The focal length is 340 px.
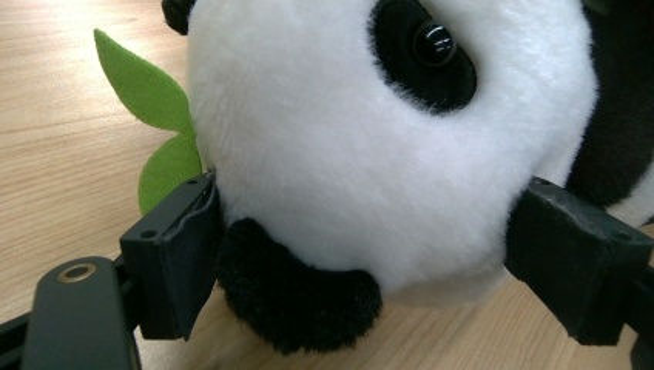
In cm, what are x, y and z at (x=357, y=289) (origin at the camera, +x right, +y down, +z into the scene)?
(0.7, 2.5, 8.0)

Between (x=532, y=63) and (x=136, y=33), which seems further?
(x=136, y=33)

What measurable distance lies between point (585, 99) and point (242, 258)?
0.095 meters

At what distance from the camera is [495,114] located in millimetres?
79

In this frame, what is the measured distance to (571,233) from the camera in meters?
0.064

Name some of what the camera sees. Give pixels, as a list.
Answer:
- green felt leaf (145, 93)

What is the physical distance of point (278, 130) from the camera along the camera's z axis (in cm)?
7.8

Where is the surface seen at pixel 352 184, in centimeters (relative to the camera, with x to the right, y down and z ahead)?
(0.6, 0.0, 7.6)

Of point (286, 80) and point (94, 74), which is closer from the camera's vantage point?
point (286, 80)

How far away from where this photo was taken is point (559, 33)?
0.079 metres

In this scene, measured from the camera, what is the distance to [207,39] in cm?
8.6

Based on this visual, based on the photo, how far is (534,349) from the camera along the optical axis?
0.138 meters

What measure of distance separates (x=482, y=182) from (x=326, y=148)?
0.037 m

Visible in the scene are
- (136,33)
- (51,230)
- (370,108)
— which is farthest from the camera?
(136,33)

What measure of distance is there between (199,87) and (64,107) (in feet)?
0.328

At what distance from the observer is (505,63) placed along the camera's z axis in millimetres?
78

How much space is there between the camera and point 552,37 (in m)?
0.079

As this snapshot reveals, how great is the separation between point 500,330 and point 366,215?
10.3cm
